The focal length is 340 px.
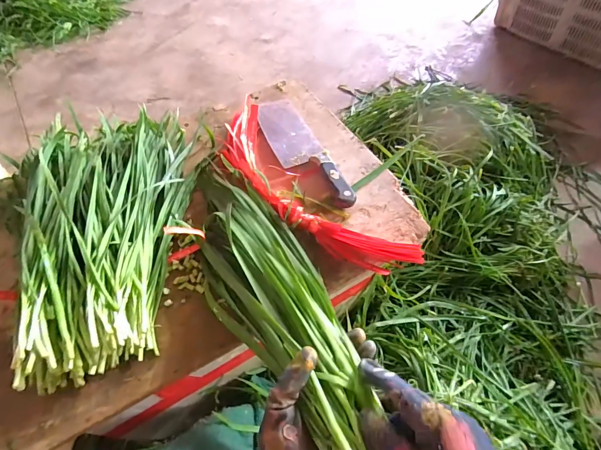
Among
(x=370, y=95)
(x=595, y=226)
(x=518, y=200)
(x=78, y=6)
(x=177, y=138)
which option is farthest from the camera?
(x=78, y=6)

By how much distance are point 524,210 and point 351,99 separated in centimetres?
68.4

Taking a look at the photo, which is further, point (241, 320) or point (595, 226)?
point (595, 226)

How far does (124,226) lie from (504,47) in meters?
1.652

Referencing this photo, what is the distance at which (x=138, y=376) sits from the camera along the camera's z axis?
38.5cm

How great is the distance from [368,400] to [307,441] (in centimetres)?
6.2

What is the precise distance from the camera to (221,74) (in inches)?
54.11

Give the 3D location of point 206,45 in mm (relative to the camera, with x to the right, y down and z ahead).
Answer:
(-400, -765, 1447)

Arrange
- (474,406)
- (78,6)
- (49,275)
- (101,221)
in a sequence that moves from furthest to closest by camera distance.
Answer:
(78,6)
(474,406)
(101,221)
(49,275)

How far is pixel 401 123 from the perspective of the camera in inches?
34.77

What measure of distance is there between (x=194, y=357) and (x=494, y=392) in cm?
49.9

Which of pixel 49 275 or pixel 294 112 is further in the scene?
pixel 294 112

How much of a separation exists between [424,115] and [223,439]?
32.36 inches

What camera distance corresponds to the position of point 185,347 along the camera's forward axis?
402mm

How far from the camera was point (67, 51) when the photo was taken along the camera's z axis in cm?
151.6

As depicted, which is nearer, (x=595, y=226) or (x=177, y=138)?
(x=177, y=138)

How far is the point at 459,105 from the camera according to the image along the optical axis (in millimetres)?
875

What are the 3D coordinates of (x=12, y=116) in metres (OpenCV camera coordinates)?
(-1.054, -0.397, 1.244)

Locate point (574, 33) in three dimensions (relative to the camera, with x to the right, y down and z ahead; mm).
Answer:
(1023, -716, 1267)

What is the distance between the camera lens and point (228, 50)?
4.712 ft

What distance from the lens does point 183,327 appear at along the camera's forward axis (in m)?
0.417

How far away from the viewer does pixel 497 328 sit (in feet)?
2.271

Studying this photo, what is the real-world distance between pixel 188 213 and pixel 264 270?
0.603 ft
